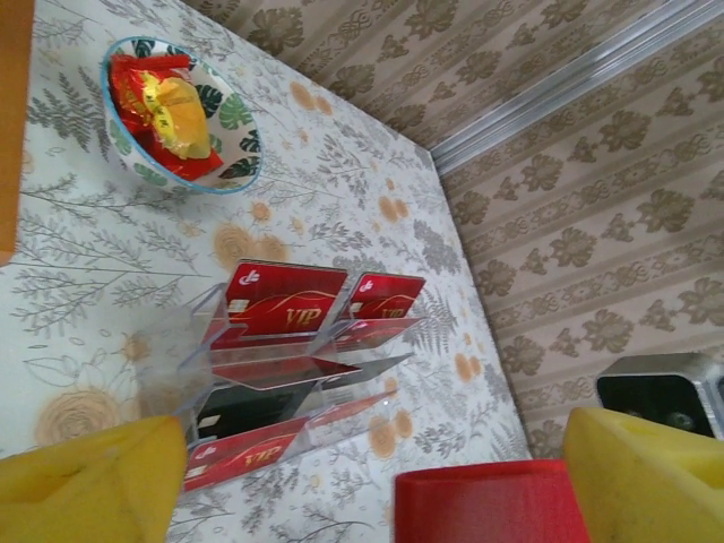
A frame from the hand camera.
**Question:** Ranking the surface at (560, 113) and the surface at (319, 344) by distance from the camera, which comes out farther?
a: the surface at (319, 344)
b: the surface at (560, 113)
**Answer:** b: the surface at (560, 113)

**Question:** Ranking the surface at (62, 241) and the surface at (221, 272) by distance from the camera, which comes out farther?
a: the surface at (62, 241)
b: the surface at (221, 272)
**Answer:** b: the surface at (221, 272)

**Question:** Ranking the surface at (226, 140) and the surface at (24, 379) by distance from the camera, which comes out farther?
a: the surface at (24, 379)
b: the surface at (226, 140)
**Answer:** b: the surface at (226, 140)

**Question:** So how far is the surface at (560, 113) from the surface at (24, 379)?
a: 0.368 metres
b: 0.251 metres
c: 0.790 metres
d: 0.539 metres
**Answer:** c: 0.790 metres

